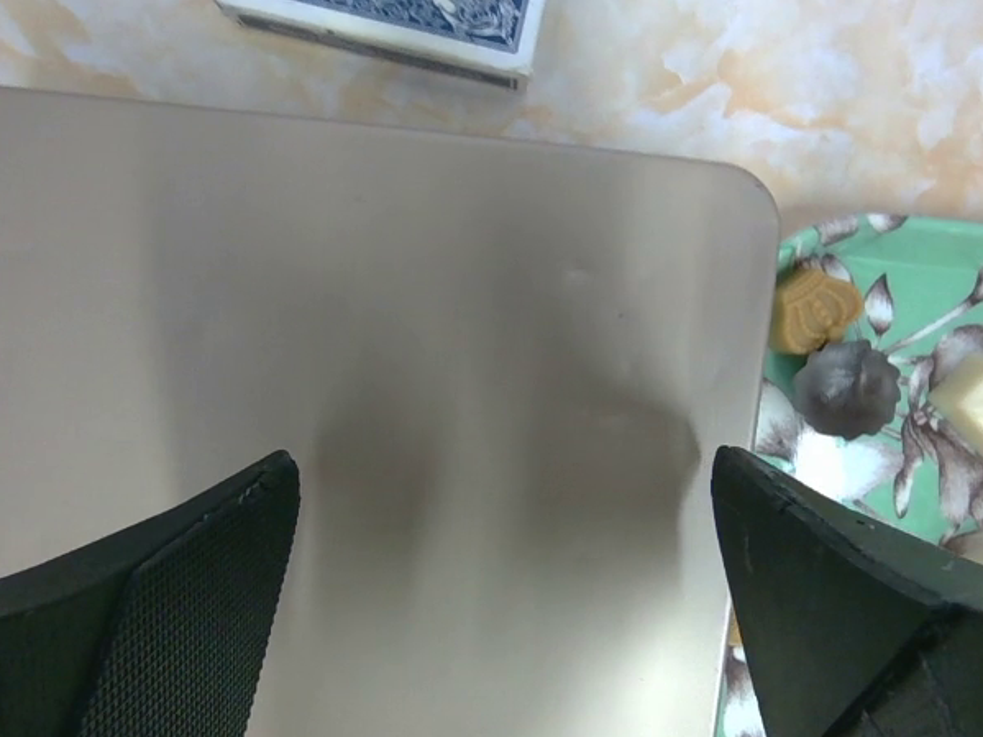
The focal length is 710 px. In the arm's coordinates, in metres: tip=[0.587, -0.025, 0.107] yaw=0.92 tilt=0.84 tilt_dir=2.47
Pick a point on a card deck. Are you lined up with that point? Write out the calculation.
Card deck: pixel (389, 15)
Spot straight below the gripper: (505, 464)
Offset right in the picture: about -0.031 m
Offset up in the picture: about 0.117 m
Picture right, in the arm's axes = (cos(yaw), sin(yaw)) = (cos(0.92), sin(0.92)) = (0.606, 0.796)
Picture up, in the arm's axes = (-sin(yaw), cos(yaw)) = (-0.796, 0.606)
Move = offset right * picture right + offset up * picture up = -0.031 * (0.606, 0.796) + 0.117 * (-0.796, 0.606) = (-0.112, 0.046) m
Target = tip + move = (0.587, -0.025) + (-0.112, 0.046) = (0.475, 0.021) m
Length of the move = sqrt((-0.112)^2 + 0.046^2) = 0.121 m
Lined up (within 0.02 m)? 0.121 >= 0.02, so no
